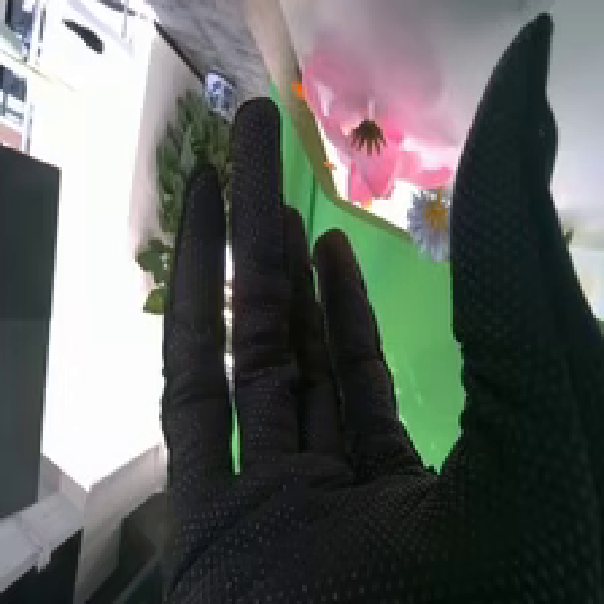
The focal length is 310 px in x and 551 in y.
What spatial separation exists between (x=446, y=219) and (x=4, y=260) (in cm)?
60.8

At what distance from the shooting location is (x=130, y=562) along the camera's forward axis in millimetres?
3108

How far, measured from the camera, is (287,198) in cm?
125.7

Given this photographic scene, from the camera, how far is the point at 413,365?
1.20 metres

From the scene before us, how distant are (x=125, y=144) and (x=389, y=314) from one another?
228.7 centimetres

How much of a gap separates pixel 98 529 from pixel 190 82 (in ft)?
8.25

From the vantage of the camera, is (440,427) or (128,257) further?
(128,257)

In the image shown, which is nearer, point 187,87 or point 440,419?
point 440,419

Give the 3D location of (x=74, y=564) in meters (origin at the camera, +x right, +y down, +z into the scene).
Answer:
(-2.038, 1.316, 2.666)

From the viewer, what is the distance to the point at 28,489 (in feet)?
1.79

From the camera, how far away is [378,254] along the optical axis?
1218mm

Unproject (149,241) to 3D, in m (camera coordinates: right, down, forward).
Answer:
(-1.419, -0.302, 2.769)

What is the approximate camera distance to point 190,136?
103.84 inches

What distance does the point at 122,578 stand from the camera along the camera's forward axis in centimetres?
309.5

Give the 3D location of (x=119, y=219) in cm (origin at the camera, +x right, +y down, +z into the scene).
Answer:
(-152.2, -37.2, 248.9)

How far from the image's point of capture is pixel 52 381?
259.3cm

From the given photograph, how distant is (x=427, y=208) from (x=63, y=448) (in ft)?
11.09

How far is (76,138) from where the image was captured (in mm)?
2380

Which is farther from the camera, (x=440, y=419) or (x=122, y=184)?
(x=122, y=184)

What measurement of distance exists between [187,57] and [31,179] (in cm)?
251.1

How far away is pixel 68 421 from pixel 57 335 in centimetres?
43.5
